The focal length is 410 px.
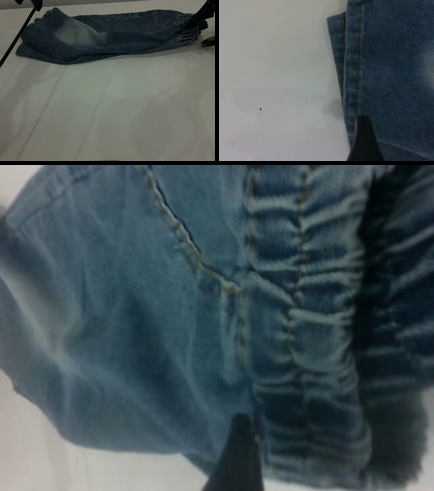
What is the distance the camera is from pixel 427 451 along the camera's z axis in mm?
170

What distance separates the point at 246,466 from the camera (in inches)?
3.73

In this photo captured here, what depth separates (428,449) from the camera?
0.556 ft
